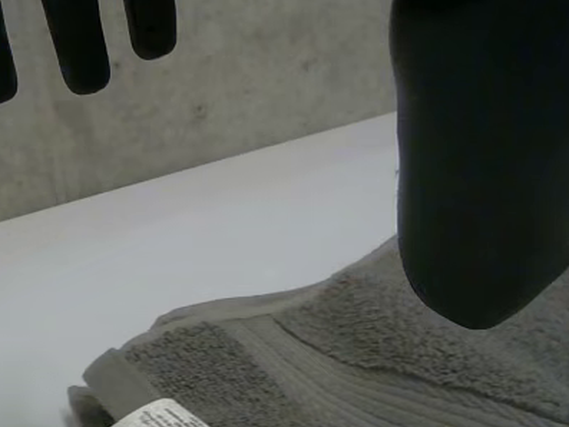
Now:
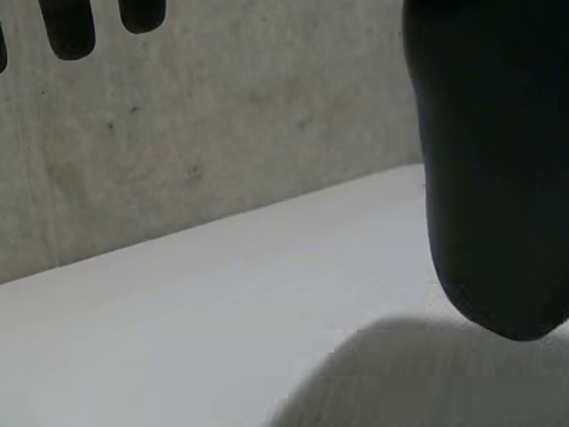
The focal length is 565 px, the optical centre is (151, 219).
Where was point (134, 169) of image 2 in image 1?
[138, 107]
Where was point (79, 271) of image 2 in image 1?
[85, 207]
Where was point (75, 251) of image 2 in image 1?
[81, 188]
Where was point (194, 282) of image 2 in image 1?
[198, 216]
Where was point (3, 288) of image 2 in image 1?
[11, 223]
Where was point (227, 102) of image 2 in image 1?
[232, 40]
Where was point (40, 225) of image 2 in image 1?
[47, 162]
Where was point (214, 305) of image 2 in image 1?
[218, 236]
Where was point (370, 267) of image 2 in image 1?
[371, 200]
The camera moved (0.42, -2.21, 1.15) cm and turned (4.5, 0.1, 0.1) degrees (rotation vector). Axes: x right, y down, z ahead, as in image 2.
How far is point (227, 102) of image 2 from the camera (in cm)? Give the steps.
In image 1: (232, 40)
Lens distortion: small
Corrected for the turn = (232, 40) rotated by (-4.5, -0.1, -0.1) degrees = (229, 88)
Shift in y = 88 − 102 = -14 px
Pixels from centre = 88 − 219 = -131 px
Depth = (focal length × move down − pixels from centre × move ahead) / shift = (565 × (-2.21) − (-131) × 1.15) / (-14) = (-1248.65 − (-150.65)) / (-14) = -1098 / (-14) = 78.4 cm
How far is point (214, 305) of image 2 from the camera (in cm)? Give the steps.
In image 1: (218, 236)
Lens distortion: small
Corrected for the turn = (218, 236) rotated by (-4.5, -0.1, -0.1) degrees = (217, 280)
Shift in y = 280 − 305 = -25 px
Pixels from centre = 280 − 219 = 61 px
Depth = (focal length × move down − pixels from centre × move ahead) / shift = (565 × (-2.21) − 61 × 1.15) / (-25) = (-1248.65 − 70.15) / (-25) = -1318.8 / (-25) = 52.8 cm
